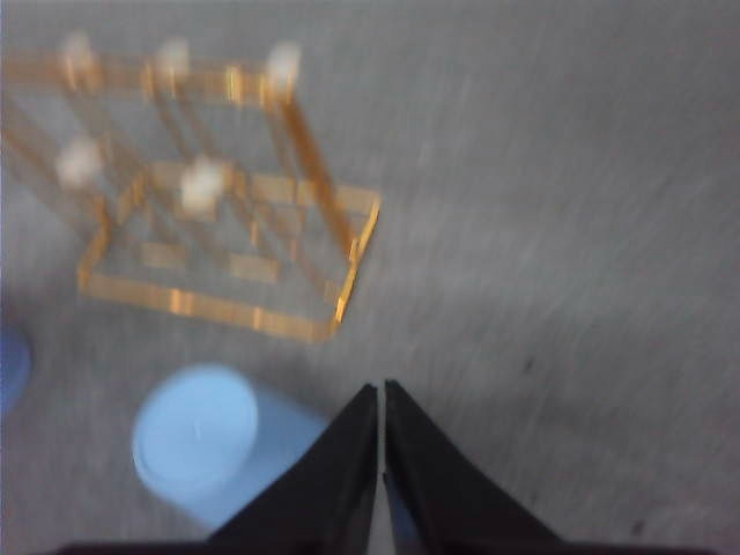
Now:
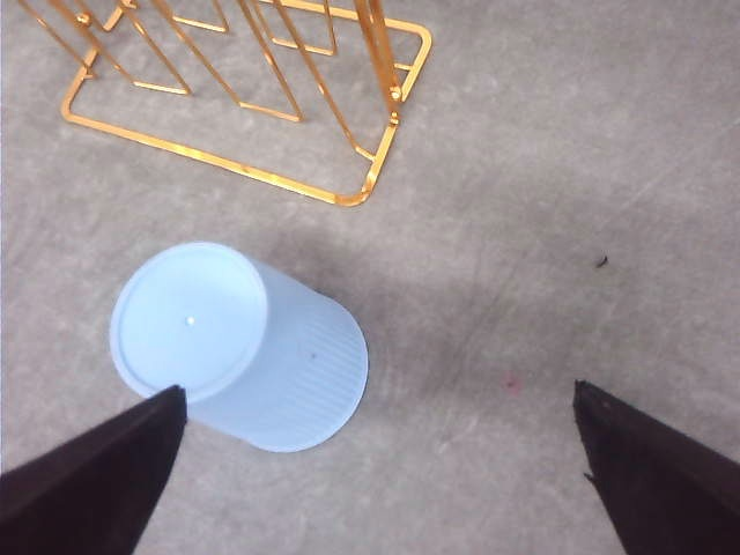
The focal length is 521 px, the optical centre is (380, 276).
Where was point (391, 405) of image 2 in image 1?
hidden
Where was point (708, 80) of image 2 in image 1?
[592, 218]
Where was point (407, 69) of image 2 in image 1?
[362, 227]
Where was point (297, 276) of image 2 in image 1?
[280, 399]
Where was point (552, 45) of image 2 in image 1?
[472, 202]
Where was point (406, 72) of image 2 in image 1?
[361, 229]
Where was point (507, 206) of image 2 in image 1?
[449, 326]
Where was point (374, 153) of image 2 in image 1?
[340, 292]
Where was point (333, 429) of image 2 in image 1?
hidden
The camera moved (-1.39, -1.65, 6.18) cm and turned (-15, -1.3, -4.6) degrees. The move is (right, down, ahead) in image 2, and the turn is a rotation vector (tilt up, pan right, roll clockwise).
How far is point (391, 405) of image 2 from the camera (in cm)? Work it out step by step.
Same point in image 1: hidden, so can't triangulate
Depth by eye ~ 26.2 cm
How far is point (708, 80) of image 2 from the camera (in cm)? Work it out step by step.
Same point in image 1: (592, 218)
Lens distortion: small
With the camera's turn undone = (592, 218) rotated by (15, 1.3, 4.6) degrees = (630, 91)
Shift in x = 630 - 708 = -78 px
Pixels from centre = 630 - 380 = 250 px
Depth = (focal length * move right - pixels from centre * move ahead) / shift = (521 * (-1.39) - 250 * 6.18) / (-78) = (-724.19 - 1545) / (-78) = -2269.19 / (-78) = 29.1 cm
